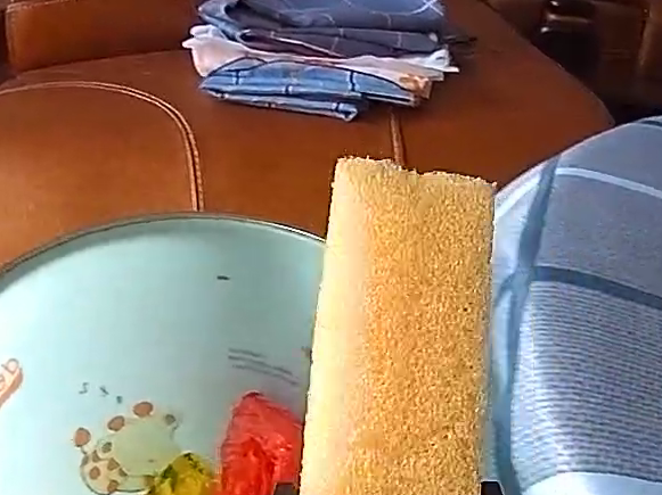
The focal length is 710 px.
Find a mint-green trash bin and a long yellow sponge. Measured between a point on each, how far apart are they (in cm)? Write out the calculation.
Mint-green trash bin: pixel (8, 381), depth ≈ 30.1 cm
Long yellow sponge: pixel (395, 404), depth ≈ 11.3 cm
Difference in the image plane ≈ 18.1 cm
Depth difference = 30.1 - 11.3 = 18.8 cm
Total distance = √(difference in the image plane² + depth difference²) = √(18.1² + 18.8²) = 26.1 cm
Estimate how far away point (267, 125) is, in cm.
88.7
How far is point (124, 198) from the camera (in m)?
0.808
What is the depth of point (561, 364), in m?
0.256
